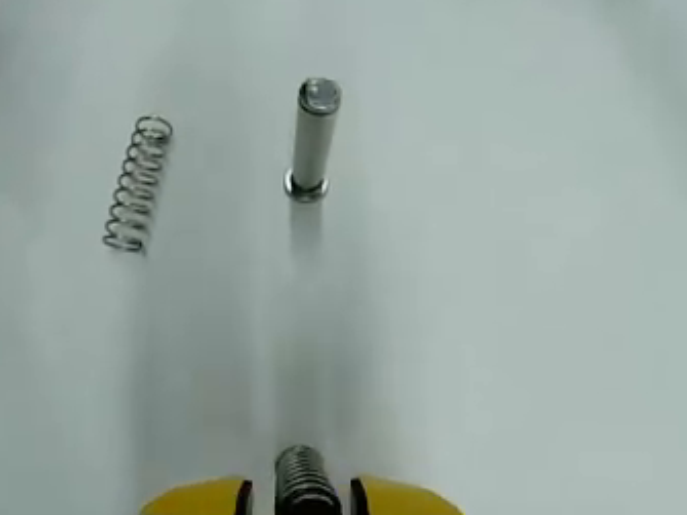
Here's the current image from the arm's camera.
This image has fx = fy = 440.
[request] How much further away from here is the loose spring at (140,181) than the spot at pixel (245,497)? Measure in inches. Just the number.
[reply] 2.5
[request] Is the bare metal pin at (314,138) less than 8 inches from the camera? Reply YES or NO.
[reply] YES.
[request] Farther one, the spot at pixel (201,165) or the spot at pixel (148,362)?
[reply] spot at pixel (201,165)
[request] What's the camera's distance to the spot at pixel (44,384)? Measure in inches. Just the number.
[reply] 4.9
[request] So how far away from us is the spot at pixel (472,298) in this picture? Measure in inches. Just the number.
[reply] 6.3
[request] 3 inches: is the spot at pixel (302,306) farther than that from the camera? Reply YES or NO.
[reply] YES.
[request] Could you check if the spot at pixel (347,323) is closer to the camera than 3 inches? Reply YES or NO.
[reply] NO.
